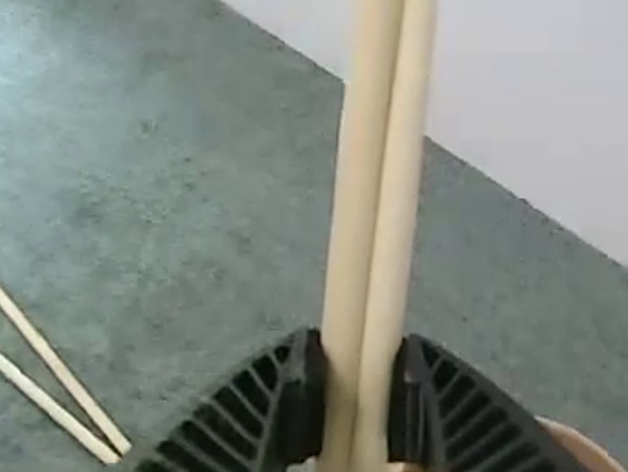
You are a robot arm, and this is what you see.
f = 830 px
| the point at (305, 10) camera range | 56.7cm |
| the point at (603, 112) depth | 45.5cm |
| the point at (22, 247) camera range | 47.8cm |
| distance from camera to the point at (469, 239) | 50.3cm |
